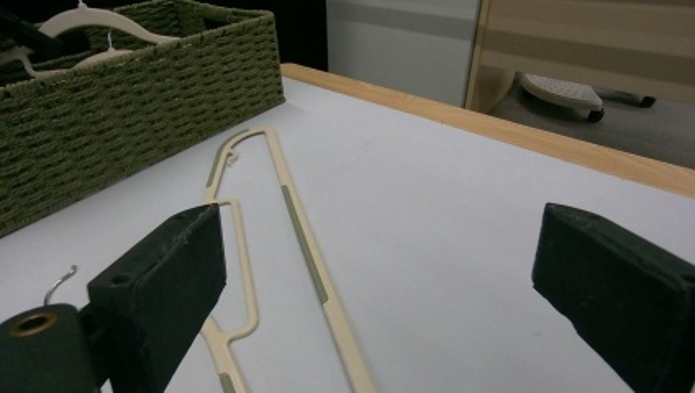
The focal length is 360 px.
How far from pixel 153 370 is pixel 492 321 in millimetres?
226

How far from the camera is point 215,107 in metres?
0.440

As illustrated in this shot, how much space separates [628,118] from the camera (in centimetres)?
161.8

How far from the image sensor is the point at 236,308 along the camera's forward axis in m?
0.255

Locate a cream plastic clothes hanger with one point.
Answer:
[304,246]

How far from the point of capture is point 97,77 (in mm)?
336

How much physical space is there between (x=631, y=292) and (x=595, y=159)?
1.358 feet

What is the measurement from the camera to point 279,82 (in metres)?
0.499

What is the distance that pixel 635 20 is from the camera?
1056 millimetres

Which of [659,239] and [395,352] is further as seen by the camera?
[659,239]

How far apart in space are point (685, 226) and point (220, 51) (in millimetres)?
491

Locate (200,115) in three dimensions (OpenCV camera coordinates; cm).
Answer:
(-17.6, -9.9, 43.0)

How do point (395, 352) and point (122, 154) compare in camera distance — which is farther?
point (122, 154)

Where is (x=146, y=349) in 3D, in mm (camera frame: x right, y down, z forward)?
(-35, 27, 62)

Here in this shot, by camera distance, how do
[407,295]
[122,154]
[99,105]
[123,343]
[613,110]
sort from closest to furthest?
[123,343]
[407,295]
[99,105]
[122,154]
[613,110]

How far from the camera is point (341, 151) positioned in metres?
0.411

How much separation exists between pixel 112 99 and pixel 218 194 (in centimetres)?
14.1

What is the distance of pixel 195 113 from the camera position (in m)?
0.424
